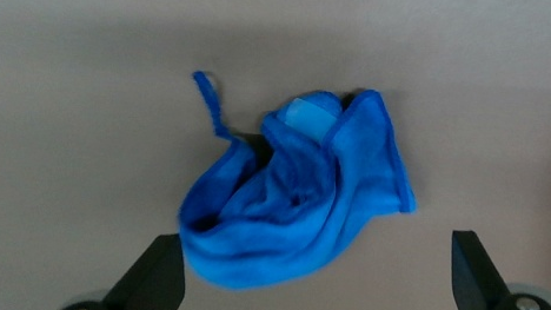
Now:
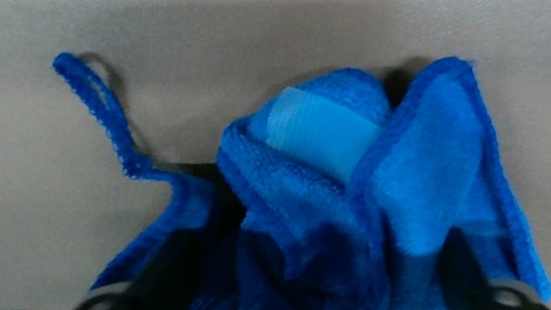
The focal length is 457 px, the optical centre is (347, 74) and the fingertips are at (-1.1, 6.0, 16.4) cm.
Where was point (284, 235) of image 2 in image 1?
[290, 165]
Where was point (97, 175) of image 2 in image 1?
[200, 134]
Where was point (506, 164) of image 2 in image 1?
[398, 142]
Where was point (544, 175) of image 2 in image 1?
[418, 151]
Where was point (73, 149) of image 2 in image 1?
[191, 119]
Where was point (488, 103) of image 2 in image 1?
[391, 112]
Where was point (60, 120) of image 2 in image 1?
[188, 104]
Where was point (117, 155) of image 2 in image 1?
[212, 124]
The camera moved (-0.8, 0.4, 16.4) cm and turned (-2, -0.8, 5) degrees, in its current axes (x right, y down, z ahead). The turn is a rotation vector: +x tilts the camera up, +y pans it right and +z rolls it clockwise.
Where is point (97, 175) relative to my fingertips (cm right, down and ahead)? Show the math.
Match in image 1: (200, 134)
Lens distortion: small
Corrected for the turn = (200, 134) rotated by (2, 0.8, -5) degrees = (213, 130)
Parallax in x = 213 - 97 = 116 px
Pixels from centre = 213 - 347 = -134 px
Depth = (focal length * move right - pixels from centre * move ahead) / parallax = (457 * (-0.8) - (-134) * 16.4) / 116 = (-365.6 - (-2197.6)) / 116 = 1832 / 116 = 15.8 cm
Right of the camera ~ -8.8 cm
Down from the camera ~ 3.5 cm
Offset = (right, down, depth) - fingertips = (-8.8, 3.5, 15.8) - (-1.1, 6.0, 16.4) = (-7.7, -2.5, -0.6) cm
Between the fingers? no
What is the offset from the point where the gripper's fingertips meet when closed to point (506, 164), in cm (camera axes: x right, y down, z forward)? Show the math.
Match in image 1: (398, 142)
Lens distortion: small
Corrected for the turn = (398, 142) rotated by (2, 0.8, -5) degrees = (409, 121)
Parallax in x = 409 - 506 = -97 px
Pixels from centre = 409 - 347 = 62 px
Depth = (focal length * move right - pixels from centre * move ahead) / parallax = (457 * (-0.8) - 62 * 16.4) / (-97) = (-365.6 - 1016.8) / (-97) = -1382.4 / (-97) = 14.3 cm
Right of the camera = (x - centre x) * depth / focal length = (506 - 347) * 14.3 / 457 = 5.0 cm
Down from the camera = (y - centre y) * depth / focal length = (164 - 74) * 14.3 / 457 = 2.8 cm
Offset = (right, down, depth) - fingertips = (5.0, 2.8, 14.3) - (-1.1, 6.0, 16.4) = (6.1, -3.2, -2.1) cm
Between the fingers? no
